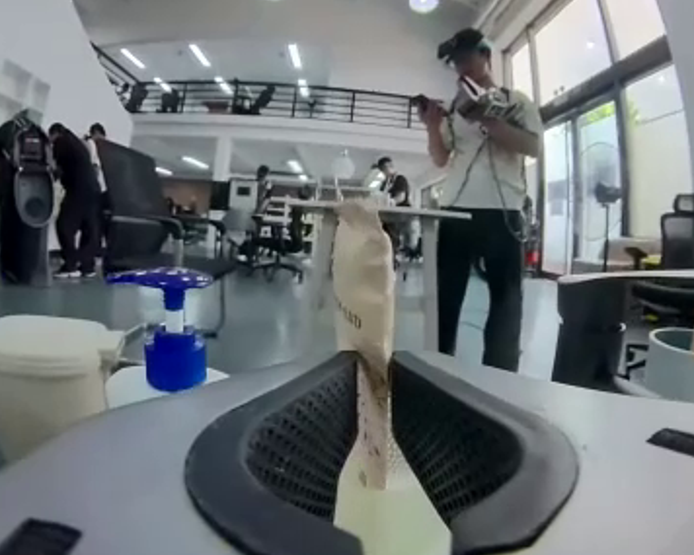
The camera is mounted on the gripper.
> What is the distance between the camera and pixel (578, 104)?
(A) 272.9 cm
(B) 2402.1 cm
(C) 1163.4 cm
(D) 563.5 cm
A
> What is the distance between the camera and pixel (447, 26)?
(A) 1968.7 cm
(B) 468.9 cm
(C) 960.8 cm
B
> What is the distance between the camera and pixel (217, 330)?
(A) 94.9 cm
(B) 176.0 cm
B
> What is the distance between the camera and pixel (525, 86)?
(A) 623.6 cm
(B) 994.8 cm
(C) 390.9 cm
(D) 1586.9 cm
C
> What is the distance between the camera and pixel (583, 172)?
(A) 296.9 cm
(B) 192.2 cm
A
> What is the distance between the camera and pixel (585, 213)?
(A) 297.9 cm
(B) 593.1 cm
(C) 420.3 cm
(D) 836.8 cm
A
